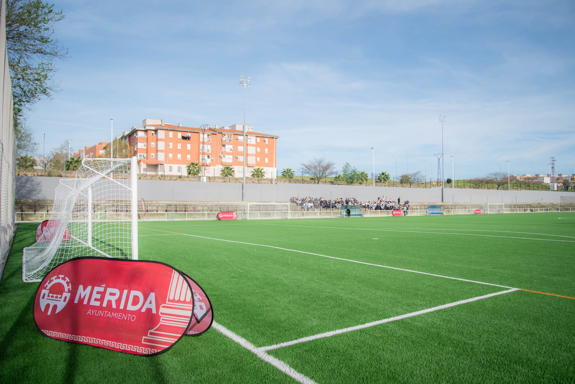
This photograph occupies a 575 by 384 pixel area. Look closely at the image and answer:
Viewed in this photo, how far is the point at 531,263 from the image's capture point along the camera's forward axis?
26.9 feet

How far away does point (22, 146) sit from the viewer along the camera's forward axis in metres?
35.4

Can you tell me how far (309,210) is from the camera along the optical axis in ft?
123

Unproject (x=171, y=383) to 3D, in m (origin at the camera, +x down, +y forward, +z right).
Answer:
(1.58, 2.82, -0.95)

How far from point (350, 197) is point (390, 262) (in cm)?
4070

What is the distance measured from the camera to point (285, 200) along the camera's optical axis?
41.0 metres

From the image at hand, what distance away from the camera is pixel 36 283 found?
6242 mm

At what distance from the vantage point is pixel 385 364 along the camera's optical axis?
312 centimetres

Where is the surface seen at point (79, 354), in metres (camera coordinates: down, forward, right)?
(1.60, 3.37, -2.05)

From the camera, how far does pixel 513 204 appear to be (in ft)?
180

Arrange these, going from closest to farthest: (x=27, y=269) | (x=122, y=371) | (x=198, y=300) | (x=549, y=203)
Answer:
(x=122, y=371) → (x=198, y=300) → (x=27, y=269) → (x=549, y=203)

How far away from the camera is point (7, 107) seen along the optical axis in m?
9.16

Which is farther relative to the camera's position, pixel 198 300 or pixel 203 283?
pixel 203 283

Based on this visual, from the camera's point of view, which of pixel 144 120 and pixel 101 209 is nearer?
pixel 101 209

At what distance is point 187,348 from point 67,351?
118 cm

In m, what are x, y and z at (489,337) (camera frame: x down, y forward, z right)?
(1.60, 3.75, 2.22)

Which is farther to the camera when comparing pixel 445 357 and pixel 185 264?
pixel 185 264

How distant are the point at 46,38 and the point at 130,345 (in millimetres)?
17600

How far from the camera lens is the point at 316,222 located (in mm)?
26234

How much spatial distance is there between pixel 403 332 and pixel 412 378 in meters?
1.04

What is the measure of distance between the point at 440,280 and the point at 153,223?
21962 millimetres

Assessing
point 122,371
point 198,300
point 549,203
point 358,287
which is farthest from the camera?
point 549,203

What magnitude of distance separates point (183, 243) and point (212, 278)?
602 centimetres
